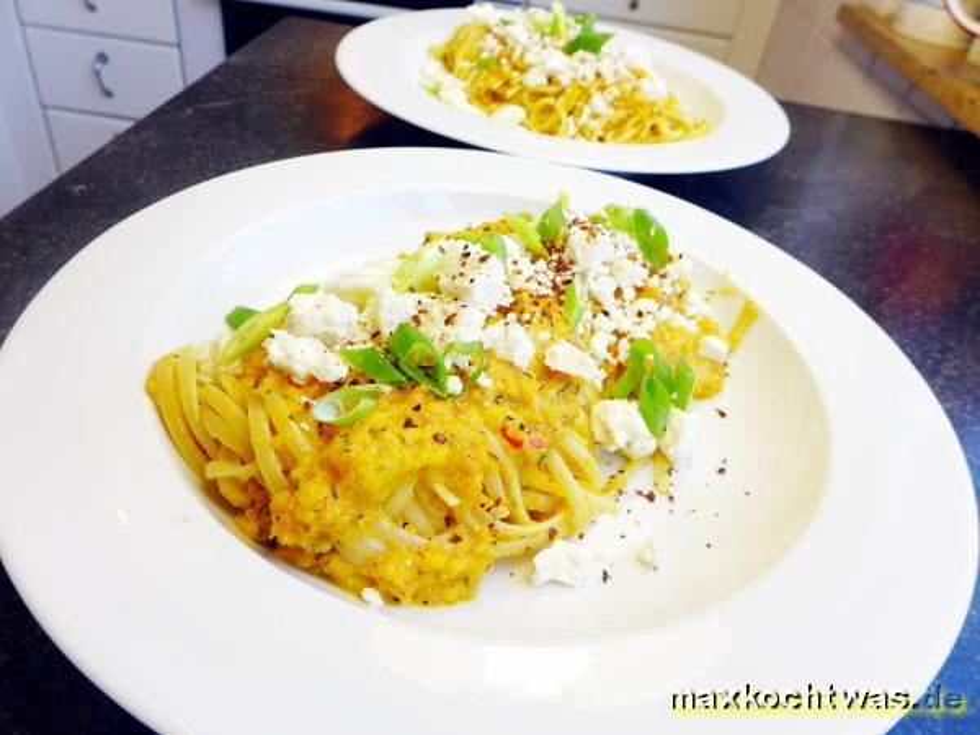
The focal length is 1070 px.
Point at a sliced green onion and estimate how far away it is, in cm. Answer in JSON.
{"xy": [347, 405], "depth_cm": 34.9}
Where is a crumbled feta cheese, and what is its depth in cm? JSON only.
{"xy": [304, 358], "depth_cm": 35.6}
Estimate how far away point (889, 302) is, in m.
0.532
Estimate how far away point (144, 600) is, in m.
0.280
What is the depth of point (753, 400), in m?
0.435
